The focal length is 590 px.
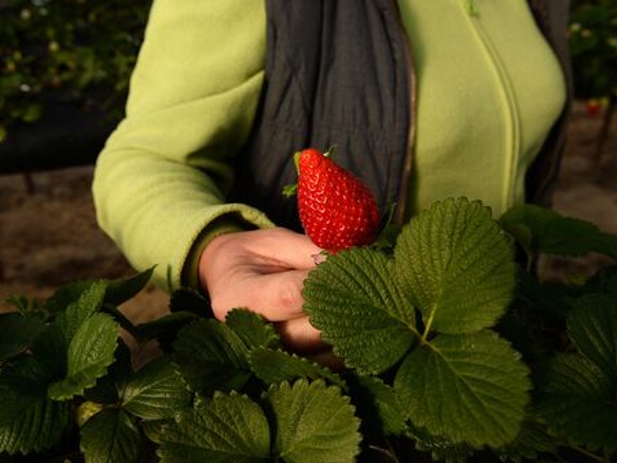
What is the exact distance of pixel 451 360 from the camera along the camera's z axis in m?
0.29

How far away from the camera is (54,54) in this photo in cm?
243

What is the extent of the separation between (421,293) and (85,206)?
2.83 m

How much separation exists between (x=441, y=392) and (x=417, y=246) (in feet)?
0.25

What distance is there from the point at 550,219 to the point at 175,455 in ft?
1.24

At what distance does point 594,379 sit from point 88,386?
0.27m

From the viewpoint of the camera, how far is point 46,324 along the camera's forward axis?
1.18 feet

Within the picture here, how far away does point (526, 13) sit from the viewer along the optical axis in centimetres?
92

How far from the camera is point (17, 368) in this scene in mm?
319

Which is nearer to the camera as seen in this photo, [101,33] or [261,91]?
[261,91]

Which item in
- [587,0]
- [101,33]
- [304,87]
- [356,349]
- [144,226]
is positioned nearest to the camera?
[356,349]

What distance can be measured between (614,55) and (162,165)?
2.82 meters

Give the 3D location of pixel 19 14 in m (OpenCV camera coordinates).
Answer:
(-1.59, -1.20, 3.17)

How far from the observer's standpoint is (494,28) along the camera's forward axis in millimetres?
833

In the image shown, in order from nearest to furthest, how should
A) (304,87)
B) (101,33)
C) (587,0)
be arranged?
(304,87)
(101,33)
(587,0)

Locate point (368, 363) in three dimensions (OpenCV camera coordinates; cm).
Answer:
(3, 6, 29)

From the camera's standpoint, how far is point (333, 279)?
0.31m

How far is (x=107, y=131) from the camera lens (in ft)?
6.12

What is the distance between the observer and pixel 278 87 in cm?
75

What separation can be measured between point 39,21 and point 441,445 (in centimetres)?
326

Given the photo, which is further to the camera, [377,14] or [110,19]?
[110,19]

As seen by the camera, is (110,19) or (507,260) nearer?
(507,260)

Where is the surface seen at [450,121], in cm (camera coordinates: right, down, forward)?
(18, -14, 76)
